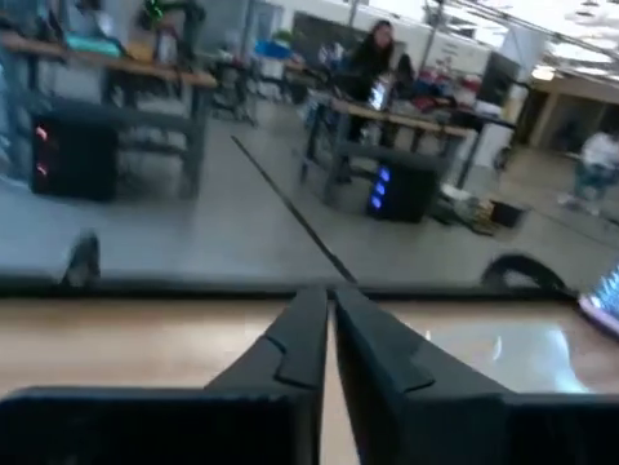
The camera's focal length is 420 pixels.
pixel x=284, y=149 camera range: 4.0 m
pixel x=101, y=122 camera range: 2.2 m
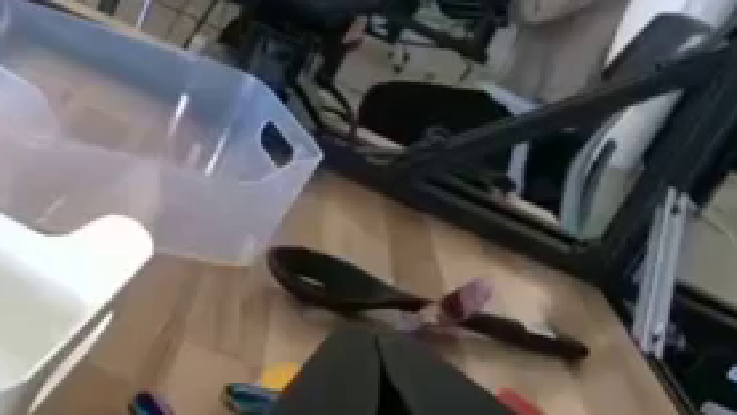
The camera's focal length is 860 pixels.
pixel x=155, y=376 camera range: 0.3 m
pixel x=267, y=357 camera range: 0.4 m
